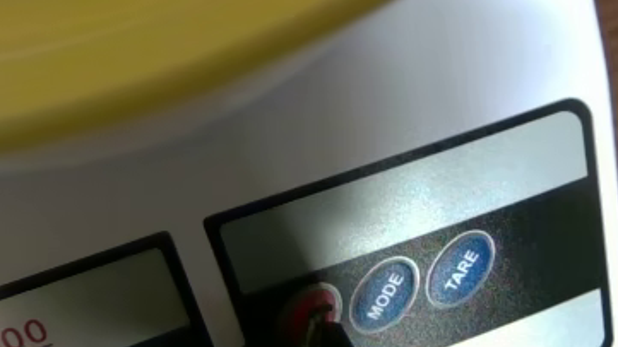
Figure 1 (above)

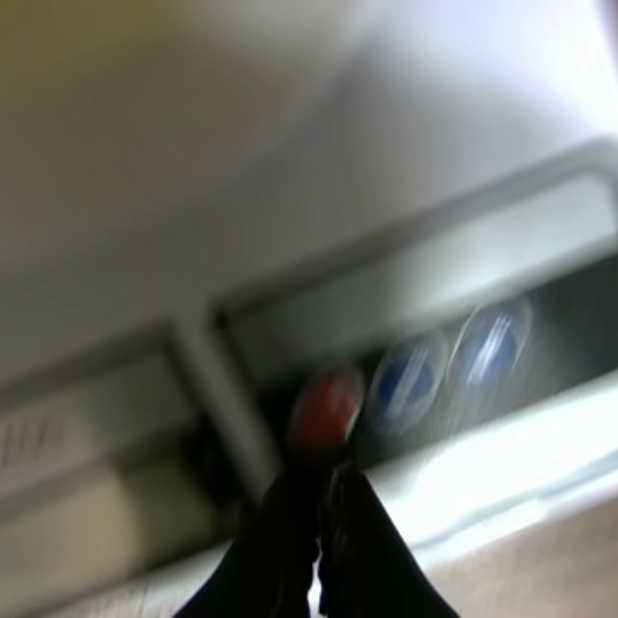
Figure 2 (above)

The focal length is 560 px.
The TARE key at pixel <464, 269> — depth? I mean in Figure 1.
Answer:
Approx. 9.8 centimeters.
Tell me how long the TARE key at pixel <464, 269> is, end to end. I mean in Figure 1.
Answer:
Approx. 1.6 centimeters.
